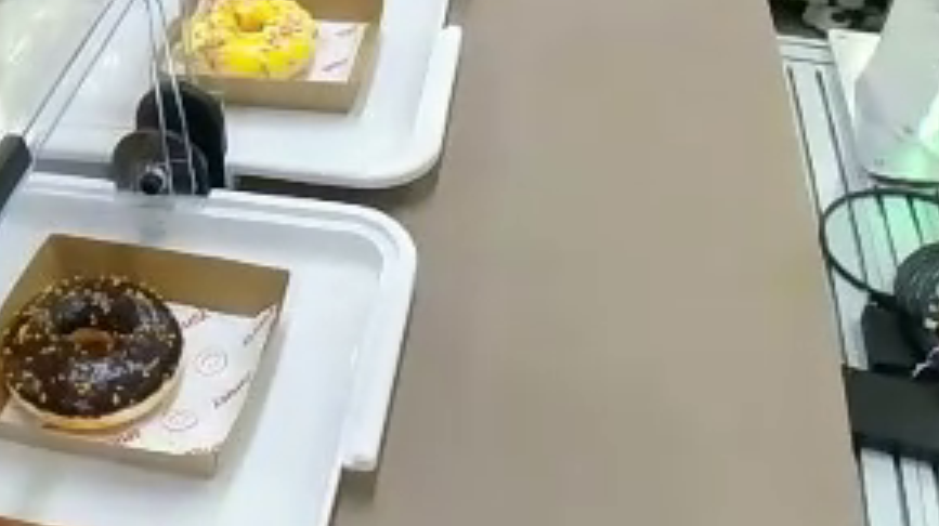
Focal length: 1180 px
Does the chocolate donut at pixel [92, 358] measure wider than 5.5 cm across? Yes.
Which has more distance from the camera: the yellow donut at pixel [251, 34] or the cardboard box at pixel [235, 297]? yellow donut
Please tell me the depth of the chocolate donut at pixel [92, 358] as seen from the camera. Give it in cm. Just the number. 57.5
